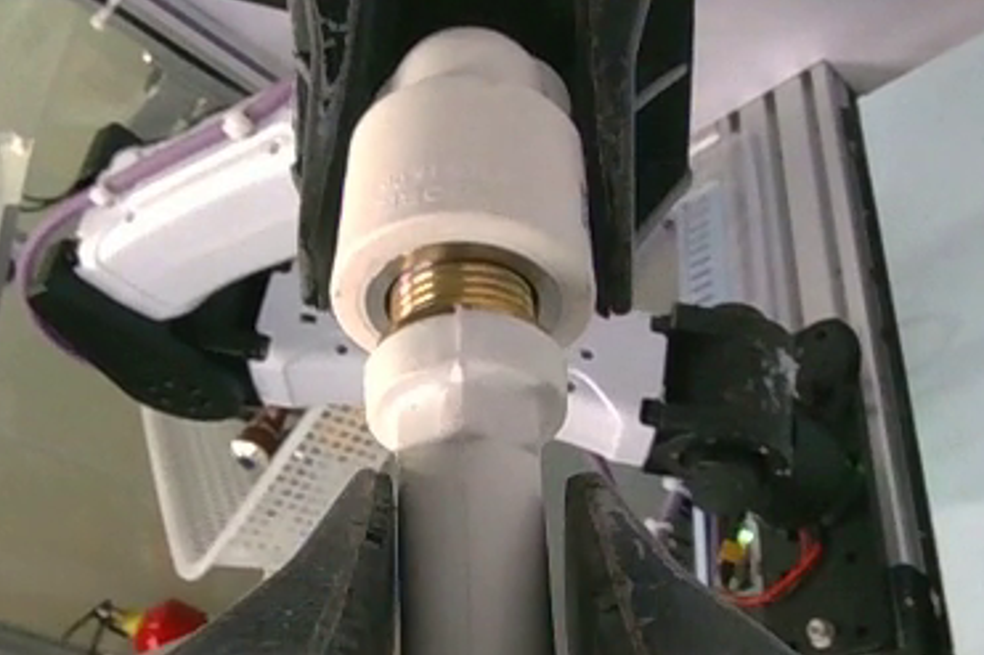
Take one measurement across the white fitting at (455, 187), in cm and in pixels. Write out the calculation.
Physical size ≈ 3.4 cm
Edge pixels: (346, 191), (584, 184)
Apparent size = sqrt((584 - 346)^2 + (191 - 184)^2) = 238 px
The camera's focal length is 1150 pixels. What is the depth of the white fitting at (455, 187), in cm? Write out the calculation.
Depth = focal length * physical size / apparent size = 1150 * 3.4 / 238 = 16.4 cm
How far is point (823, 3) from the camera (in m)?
0.749
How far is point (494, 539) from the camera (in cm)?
13.1
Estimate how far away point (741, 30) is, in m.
0.772
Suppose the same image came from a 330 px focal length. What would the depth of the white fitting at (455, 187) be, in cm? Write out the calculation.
Depth = focal length * physical size / apparent size = 330 * 3.4 / 238 = 4.7 cm
